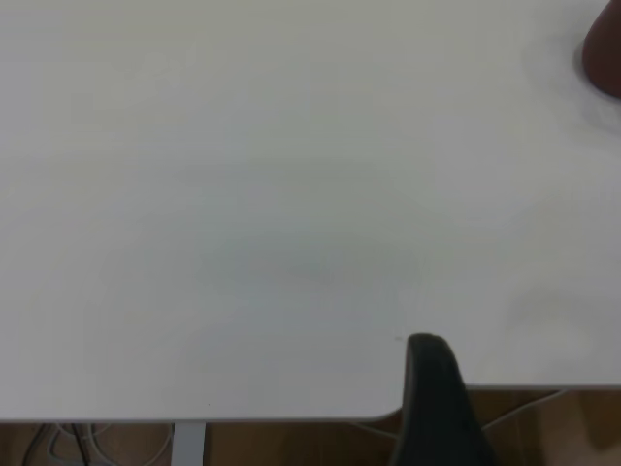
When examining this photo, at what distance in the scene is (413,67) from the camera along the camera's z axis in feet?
1.992

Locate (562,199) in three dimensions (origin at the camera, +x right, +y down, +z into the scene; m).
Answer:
(0.222, -0.037, 0.543)

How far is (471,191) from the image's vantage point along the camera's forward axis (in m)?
0.545

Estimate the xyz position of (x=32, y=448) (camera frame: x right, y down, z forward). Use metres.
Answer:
(-0.624, 0.456, 1.315)

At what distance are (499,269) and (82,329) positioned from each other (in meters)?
0.348

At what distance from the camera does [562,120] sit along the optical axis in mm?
582

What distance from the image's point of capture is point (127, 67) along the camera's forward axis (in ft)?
1.961

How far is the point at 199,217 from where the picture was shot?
1.725 feet

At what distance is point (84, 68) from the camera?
59.6 cm

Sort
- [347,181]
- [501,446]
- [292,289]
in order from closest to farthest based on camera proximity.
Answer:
[292,289], [347,181], [501,446]

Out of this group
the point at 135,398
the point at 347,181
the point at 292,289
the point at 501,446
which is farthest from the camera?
the point at 501,446

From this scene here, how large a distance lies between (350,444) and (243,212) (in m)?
0.851

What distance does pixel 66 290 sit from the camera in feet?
1.619

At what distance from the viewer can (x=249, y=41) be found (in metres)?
0.617

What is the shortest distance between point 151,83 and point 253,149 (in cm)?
12.8

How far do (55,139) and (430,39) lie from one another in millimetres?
385

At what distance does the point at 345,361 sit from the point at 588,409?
1.080m

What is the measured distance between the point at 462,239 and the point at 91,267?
31.8 cm

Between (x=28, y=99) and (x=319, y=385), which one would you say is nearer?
(x=319, y=385)

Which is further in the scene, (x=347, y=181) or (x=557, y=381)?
(x=347, y=181)

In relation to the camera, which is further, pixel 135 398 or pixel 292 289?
pixel 292 289

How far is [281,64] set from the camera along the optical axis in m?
0.605

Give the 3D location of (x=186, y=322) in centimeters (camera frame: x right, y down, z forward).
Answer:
(-10.6, 6.7, 48.4)
